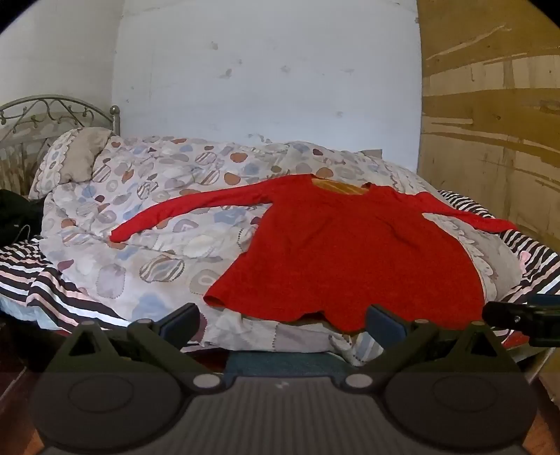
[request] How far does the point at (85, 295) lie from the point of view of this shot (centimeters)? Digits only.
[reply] 32.9
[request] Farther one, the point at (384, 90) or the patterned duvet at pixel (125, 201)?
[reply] point at (384, 90)
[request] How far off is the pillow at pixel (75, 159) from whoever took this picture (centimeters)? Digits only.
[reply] 66.1
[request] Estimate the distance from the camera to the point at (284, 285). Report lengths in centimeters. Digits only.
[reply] 31.2
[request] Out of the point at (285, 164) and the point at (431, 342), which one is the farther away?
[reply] point at (285, 164)
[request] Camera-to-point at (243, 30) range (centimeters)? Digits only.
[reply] 128.2
